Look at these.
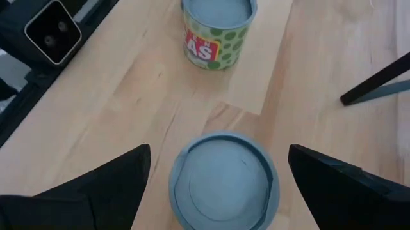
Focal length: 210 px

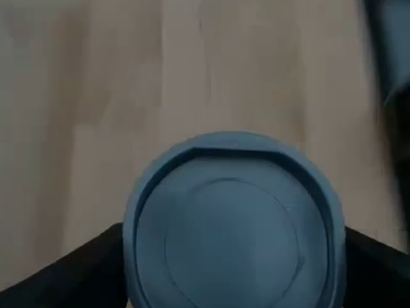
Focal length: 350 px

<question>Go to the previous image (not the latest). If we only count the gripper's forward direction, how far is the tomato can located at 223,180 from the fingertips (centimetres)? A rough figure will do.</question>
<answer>1</answer>
